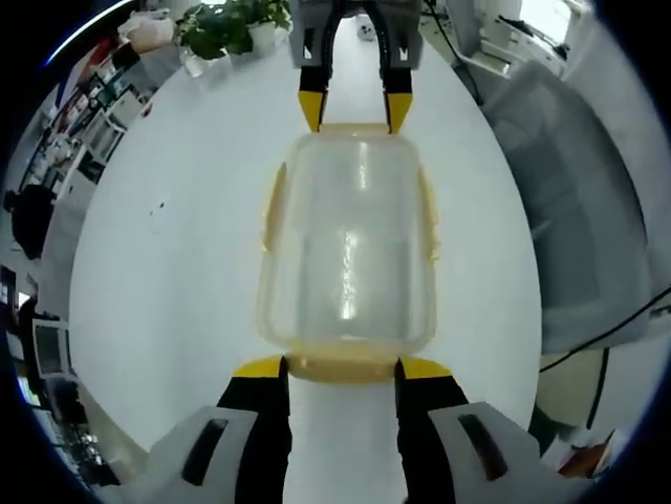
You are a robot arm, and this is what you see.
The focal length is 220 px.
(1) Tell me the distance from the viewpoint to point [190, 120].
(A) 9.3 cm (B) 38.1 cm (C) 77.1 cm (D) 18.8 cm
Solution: (B) 38.1 cm
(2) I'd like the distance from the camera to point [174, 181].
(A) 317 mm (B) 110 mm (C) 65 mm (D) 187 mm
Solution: (A) 317 mm
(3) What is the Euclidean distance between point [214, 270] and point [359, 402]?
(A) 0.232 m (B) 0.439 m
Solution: (A) 0.232 m
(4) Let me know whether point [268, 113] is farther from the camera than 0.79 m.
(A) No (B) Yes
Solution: (A) No
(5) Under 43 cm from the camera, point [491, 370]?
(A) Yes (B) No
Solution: (A) Yes
